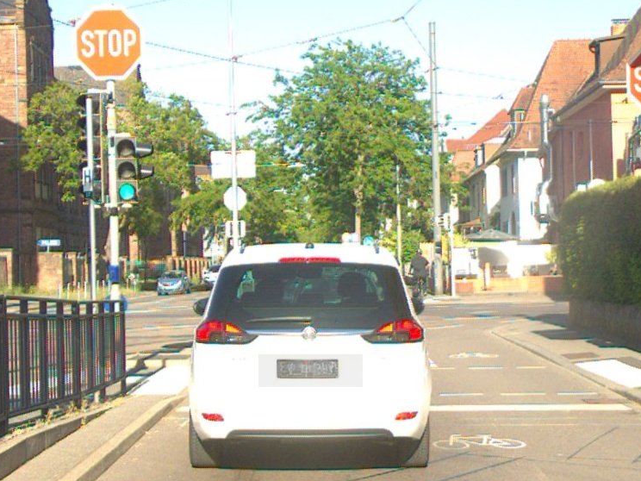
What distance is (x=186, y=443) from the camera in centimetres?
1189

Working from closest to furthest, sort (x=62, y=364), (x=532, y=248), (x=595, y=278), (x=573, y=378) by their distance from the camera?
(x=62, y=364), (x=573, y=378), (x=595, y=278), (x=532, y=248)

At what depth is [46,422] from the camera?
36.0 ft

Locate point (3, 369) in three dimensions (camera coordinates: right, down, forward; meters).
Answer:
(-2.23, 0.87, 9.87)

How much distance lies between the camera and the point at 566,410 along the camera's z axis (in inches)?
559

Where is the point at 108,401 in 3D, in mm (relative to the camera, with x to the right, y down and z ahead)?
(-2157, 1565, 14275)

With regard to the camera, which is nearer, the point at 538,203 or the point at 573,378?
the point at 573,378

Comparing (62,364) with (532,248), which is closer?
(62,364)

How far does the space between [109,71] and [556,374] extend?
6.99 meters

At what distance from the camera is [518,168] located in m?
79.6

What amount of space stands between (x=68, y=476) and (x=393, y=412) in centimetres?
223

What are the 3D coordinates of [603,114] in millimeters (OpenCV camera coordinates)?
(11013, -4671, 53888)

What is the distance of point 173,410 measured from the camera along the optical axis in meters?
14.3

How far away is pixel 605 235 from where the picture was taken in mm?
24408

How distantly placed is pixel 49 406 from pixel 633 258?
13051 millimetres

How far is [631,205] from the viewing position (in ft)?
73.8

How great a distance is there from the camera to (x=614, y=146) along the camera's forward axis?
171 ft

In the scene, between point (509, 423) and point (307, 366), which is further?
point (509, 423)

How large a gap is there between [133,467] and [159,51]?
8.57 meters

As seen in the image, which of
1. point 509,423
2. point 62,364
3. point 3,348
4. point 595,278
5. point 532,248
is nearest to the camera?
point 3,348

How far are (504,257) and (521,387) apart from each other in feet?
158

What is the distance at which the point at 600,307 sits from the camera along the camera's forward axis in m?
25.7

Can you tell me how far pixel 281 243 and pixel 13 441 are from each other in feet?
8.19
